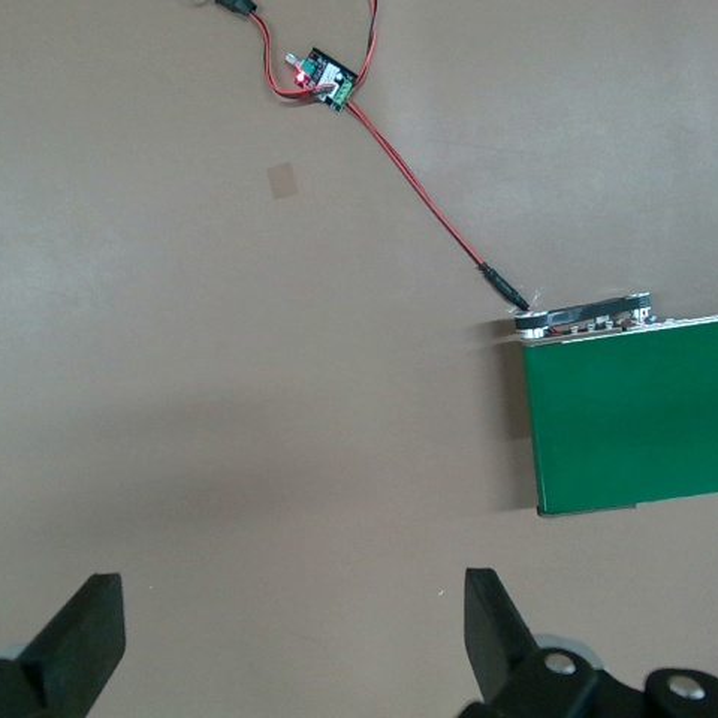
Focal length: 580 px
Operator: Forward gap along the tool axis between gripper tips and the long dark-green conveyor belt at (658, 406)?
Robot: Roughly 12.5 in ahead of the tips.
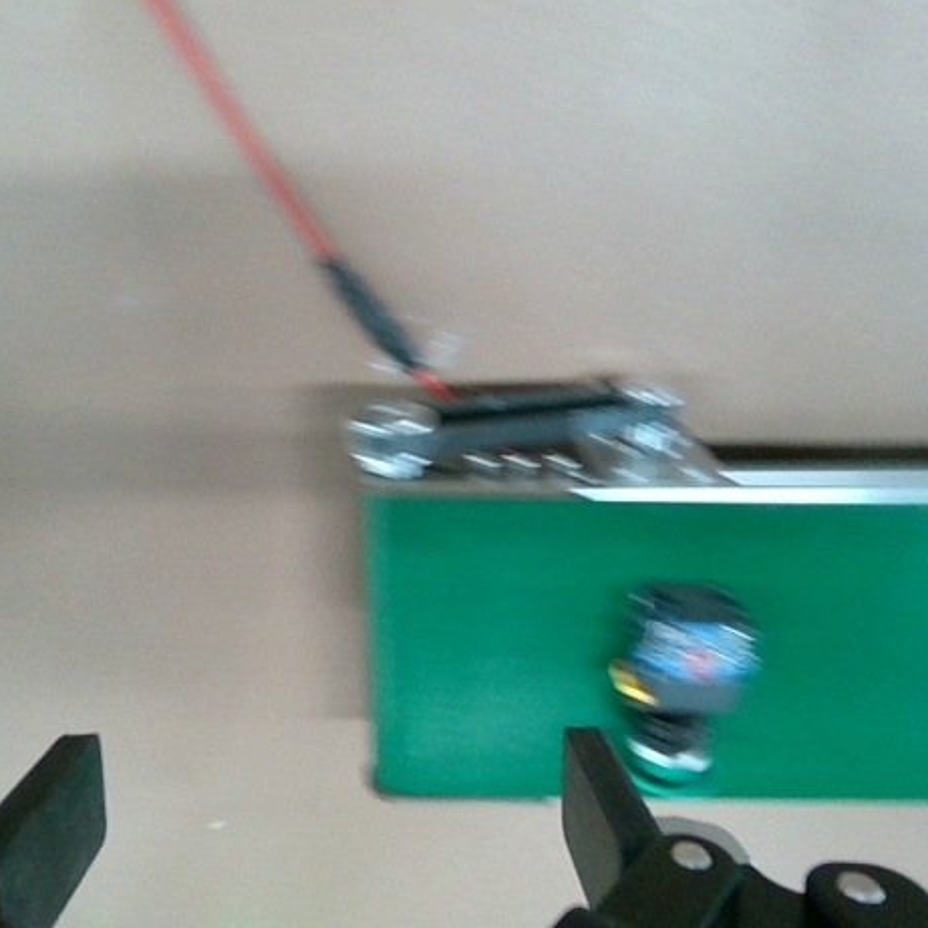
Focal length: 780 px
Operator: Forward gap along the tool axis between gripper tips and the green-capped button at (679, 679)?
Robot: Roughly 5.3 in ahead of the tips.
